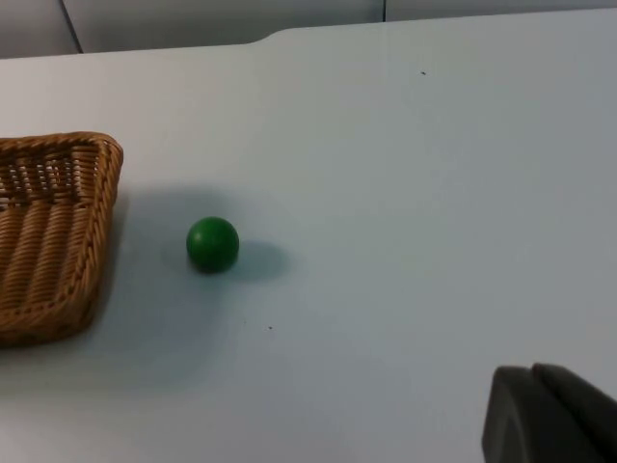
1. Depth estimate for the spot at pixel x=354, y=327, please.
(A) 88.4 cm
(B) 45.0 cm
(B) 45.0 cm
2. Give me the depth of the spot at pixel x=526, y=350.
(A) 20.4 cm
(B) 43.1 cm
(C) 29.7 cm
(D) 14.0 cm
(B) 43.1 cm
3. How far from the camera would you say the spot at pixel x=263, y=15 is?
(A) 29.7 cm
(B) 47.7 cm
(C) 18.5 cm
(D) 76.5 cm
(D) 76.5 cm
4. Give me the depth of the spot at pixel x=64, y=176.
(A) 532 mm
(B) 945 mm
(A) 532 mm
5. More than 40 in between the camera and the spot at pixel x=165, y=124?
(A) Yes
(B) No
(B) No
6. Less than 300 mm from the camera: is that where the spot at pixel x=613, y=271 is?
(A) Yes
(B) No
(B) No
